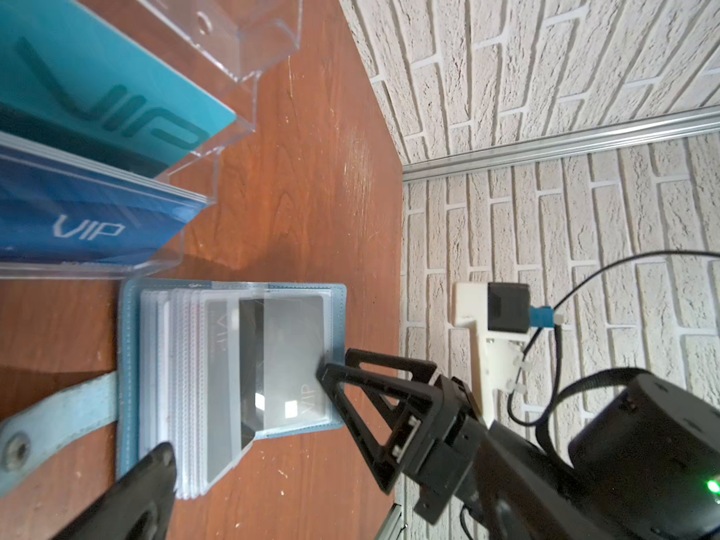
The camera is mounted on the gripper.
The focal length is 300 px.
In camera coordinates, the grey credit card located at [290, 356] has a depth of 20.7 centimetres.
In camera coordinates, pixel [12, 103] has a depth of 7.4 centimetres.
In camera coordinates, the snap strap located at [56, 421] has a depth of 10.7 centimetres.
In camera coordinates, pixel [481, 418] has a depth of 19.8 centimetres.
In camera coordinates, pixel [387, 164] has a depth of 63.9 centimetres.
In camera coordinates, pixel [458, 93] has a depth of 59.7 centimetres.
